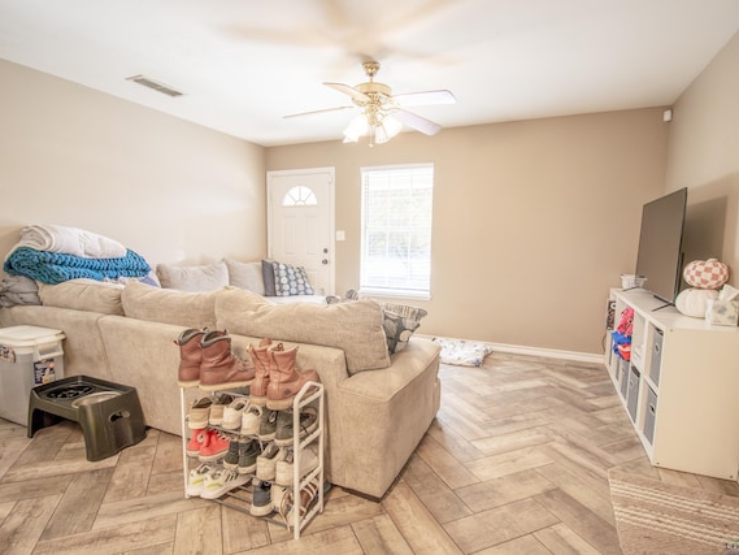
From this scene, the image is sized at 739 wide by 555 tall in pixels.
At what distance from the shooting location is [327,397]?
175 centimetres

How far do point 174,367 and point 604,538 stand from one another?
2.22m

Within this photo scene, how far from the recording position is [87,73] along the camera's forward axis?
9.69 ft

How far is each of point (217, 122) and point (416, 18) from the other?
283cm

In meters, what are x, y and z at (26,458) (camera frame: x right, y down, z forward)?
(-1.88, 0.99, 2.07)

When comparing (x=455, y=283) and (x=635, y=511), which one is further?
(x=455, y=283)

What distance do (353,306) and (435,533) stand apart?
102cm

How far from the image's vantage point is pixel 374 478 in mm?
1734

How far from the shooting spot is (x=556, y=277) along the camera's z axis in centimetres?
391

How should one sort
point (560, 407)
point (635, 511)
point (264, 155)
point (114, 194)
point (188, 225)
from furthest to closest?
point (264, 155), point (188, 225), point (114, 194), point (560, 407), point (635, 511)

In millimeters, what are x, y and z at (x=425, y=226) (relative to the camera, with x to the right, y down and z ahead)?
(660, -598, 4490)

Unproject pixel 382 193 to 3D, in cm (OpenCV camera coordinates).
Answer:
(16, -104, 469)

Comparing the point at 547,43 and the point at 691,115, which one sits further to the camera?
the point at 691,115

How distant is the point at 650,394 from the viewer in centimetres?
225

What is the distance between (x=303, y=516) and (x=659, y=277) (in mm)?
2764

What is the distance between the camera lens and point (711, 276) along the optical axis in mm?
2196

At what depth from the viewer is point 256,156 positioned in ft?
16.9

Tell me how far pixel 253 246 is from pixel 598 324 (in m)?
4.22

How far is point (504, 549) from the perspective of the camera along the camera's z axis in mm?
1519

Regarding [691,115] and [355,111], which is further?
[355,111]

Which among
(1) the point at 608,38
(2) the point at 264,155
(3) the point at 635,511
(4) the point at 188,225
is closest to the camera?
(3) the point at 635,511

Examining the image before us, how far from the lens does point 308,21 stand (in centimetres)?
220

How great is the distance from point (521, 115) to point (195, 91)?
9.98ft
